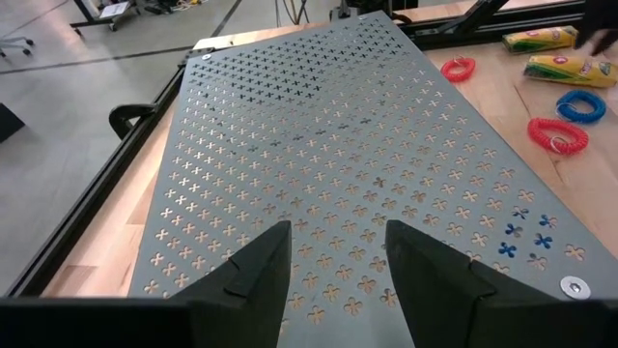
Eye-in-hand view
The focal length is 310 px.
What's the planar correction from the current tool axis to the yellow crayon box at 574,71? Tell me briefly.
Shift 31.7 cm right and 4.8 cm up.

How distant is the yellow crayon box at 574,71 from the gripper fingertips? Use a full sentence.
Distance from the claw tips to the yellow crayon box at 574,71 is estimated at 44.8 cm.

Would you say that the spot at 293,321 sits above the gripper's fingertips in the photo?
No.

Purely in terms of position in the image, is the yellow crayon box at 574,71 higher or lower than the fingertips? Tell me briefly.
In the image, the yellow crayon box at 574,71 appears higher than the fingertips.

